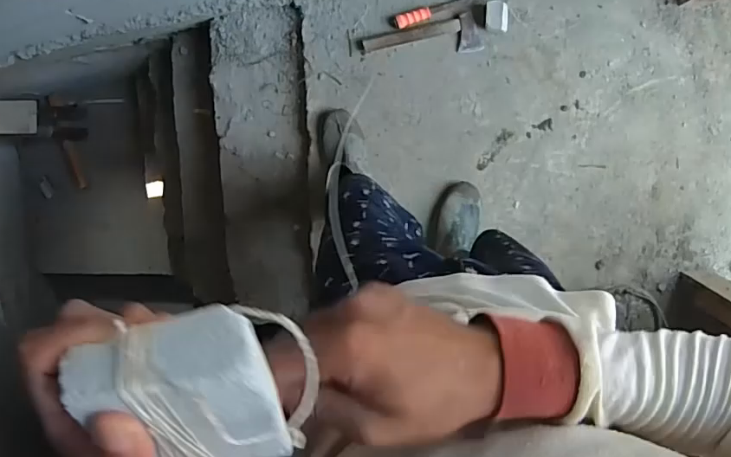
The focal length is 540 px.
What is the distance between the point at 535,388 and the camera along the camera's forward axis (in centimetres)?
26.7

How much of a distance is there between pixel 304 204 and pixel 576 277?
0.78 m

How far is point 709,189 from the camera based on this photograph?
4.281 ft

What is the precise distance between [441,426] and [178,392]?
0.498ft

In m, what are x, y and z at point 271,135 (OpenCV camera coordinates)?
(-0.256, -0.258, 1.439)

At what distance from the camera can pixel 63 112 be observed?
222.8 cm

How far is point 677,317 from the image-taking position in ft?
3.75

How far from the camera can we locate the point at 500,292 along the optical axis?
49.4 cm

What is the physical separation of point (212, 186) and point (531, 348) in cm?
138.4

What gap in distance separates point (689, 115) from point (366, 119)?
0.92 meters

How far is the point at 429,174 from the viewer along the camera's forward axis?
139.7cm

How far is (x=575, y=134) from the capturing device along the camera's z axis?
1.32 m

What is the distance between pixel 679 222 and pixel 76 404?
1537 mm

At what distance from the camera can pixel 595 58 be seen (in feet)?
4.22

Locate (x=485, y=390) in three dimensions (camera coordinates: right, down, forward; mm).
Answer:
(64, 86, 268)

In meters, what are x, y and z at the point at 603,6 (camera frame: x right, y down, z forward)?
(0.658, -0.603, 1.263)

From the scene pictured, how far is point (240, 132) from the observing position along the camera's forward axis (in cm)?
145.7
